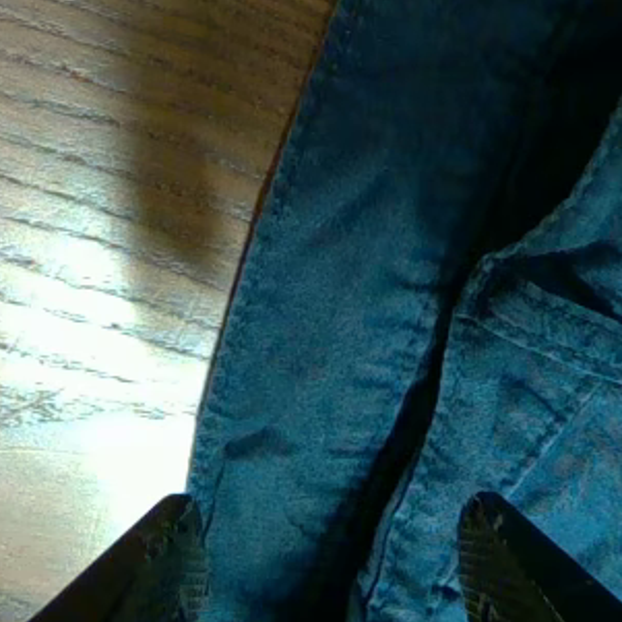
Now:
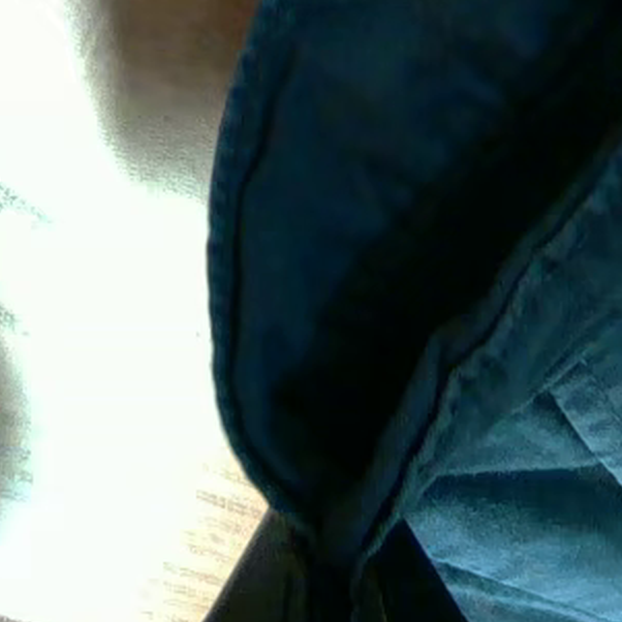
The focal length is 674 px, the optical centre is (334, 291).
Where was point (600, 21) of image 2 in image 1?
[390, 445]
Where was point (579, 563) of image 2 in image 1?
out of view
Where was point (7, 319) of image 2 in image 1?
out of view
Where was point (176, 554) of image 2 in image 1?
out of view
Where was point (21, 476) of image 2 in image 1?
out of view
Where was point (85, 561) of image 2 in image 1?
out of view
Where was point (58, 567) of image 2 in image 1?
out of view
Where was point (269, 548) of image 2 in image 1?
on the gripper
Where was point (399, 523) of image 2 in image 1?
on the gripper
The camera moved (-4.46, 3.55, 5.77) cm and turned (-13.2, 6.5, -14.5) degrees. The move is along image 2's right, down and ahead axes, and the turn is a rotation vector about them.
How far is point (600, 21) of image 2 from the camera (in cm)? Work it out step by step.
Match in image 1: (390, 445)
Lens distortion: small
Corrected for the turn = (390, 445) rotated by (13.2, -6.5, 14.5) degrees = (293, 288)
Disparity in x = 293 - 600 = -307 px
Pixels from centre = 293 - 334 = -41 px
Depth = (focal length × move right - pixels from centre × move ahead) / disparity = (674 × (-4.46) - (-41) × 5.77) / (-307) = (-3006.04 - (-236.57)) / (-307) = -2769.47 / (-307) = 9.0 cm
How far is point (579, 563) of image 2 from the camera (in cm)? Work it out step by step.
Match in image 1: out of view, so can't triangulate
Depth ≈ 14.0 cm
